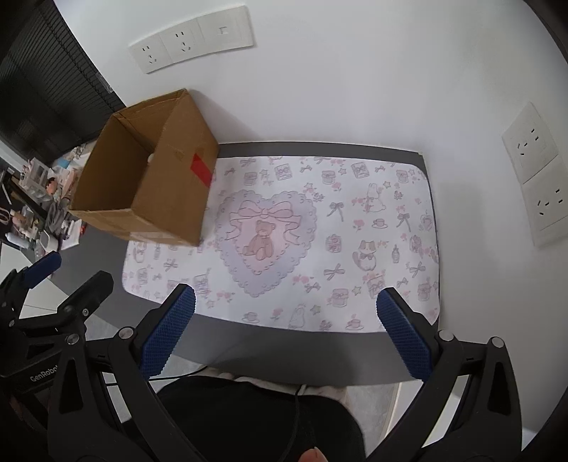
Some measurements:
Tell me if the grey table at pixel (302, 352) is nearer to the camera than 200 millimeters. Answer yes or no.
No
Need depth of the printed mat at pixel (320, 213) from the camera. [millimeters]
476 millimeters
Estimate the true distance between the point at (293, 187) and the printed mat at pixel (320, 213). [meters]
0.089 meters
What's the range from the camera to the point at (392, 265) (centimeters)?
41.8 centimeters
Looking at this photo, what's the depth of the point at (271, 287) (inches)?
17.3 inches
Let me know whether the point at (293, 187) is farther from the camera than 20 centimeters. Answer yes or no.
Yes
